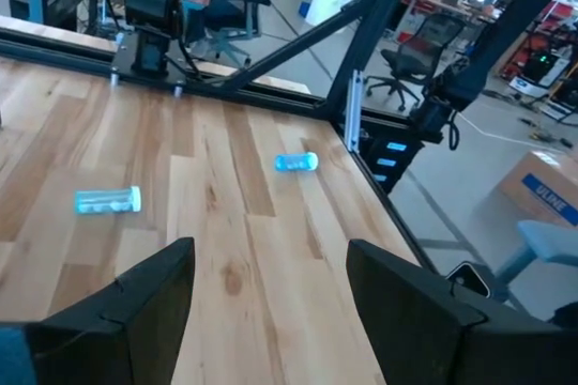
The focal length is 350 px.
Prompt: How far off is the bottle near (113, 201) from the hand's fingertips?
Response: 0.289 m.

